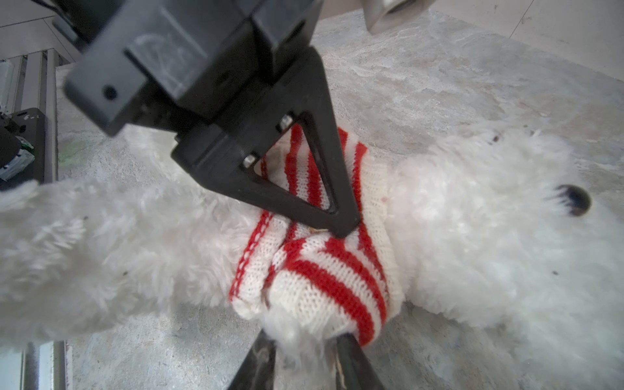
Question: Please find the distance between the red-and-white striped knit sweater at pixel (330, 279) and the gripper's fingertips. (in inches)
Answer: The fingertips are 1.1 in from the red-and-white striped knit sweater at pixel (330, 279).

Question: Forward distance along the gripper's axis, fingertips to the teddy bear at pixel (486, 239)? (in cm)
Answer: 2.6 cm from the fingertips.

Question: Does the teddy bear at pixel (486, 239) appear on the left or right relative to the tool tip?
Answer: It's right for the teddy bear at pixel (486, 239).

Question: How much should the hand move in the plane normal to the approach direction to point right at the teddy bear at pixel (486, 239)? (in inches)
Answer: The alignment correction needed for the teddy bear at pixel (486, 239) in the gripper's own frame is 3.6 in right and 1.1 in up.

